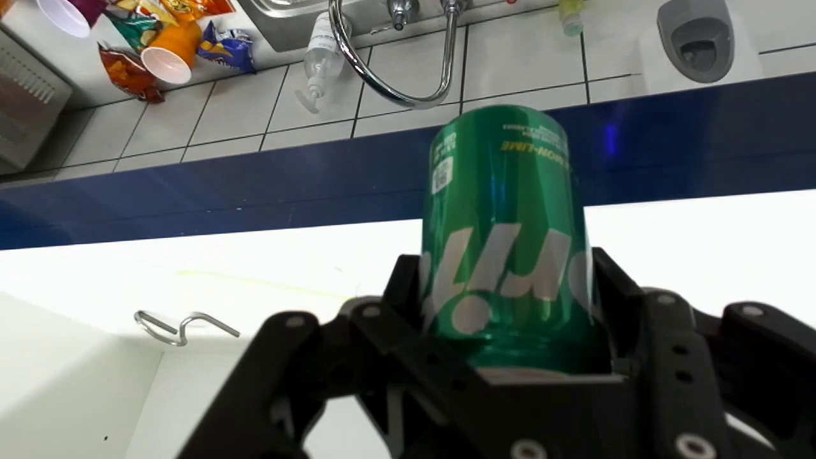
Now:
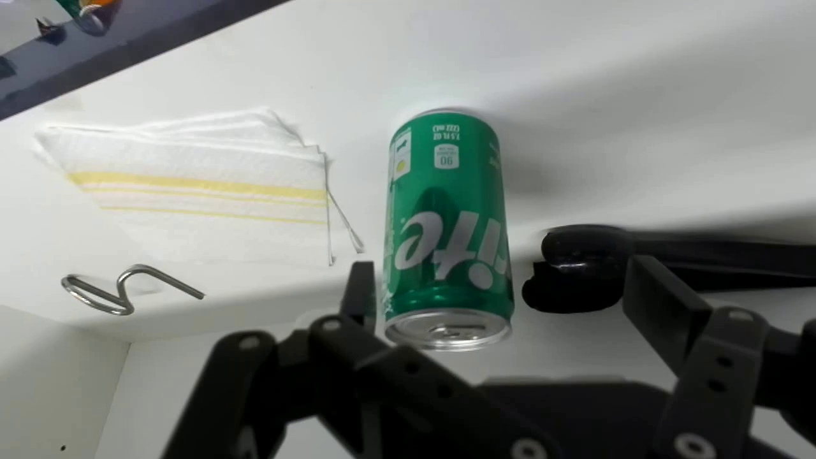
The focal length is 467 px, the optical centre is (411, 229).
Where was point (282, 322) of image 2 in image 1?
hidden
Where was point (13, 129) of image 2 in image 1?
[148, 242]
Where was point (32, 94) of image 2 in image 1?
[168, 227]
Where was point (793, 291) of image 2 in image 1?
hidden
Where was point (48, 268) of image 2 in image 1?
[126, 304]
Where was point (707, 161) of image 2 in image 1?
hidden
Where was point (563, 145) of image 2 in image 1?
hidden
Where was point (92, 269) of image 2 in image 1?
[160, 310]
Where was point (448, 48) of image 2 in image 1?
hidden
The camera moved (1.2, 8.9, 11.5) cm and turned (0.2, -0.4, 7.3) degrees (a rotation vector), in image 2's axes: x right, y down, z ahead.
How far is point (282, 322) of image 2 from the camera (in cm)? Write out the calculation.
In image 1: hidden, so can't triangulate
Depth ~ 50.8 cm
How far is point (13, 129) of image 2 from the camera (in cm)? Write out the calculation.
In image 1: (148, 242)
Lens distortion: small
Without the rotation = (148, 242) rotated by (-0.2, 0.4, -7.3) degrees = (156, 277)
Shift in y = 277 - 129 = 148 px
Pixels from centre = 277 - 229 = 48 px
Depth = (focal length * move down - pixels from centre * move ahead) / shift = (467 * 8.9 - 48 * 11.5) / 148 = (4156.3 - 552) / 148 = 3604.3 / 148 = 24.4 cm
